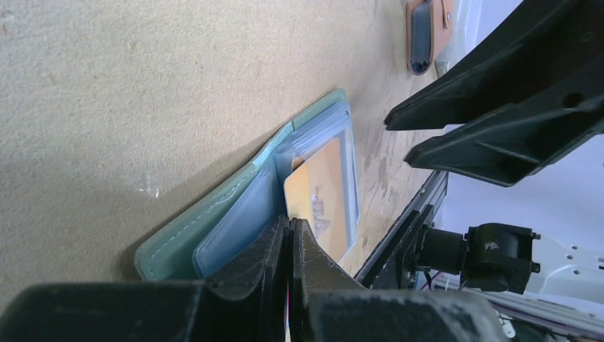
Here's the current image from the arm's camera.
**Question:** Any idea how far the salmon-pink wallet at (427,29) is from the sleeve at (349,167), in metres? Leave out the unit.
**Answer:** 0.214

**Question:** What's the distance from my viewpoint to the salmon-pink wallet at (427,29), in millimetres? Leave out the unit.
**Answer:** 315

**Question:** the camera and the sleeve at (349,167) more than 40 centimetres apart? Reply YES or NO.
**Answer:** NO.

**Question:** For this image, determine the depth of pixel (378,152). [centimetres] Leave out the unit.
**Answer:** 29.8

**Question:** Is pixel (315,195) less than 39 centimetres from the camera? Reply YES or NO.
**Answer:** YES.

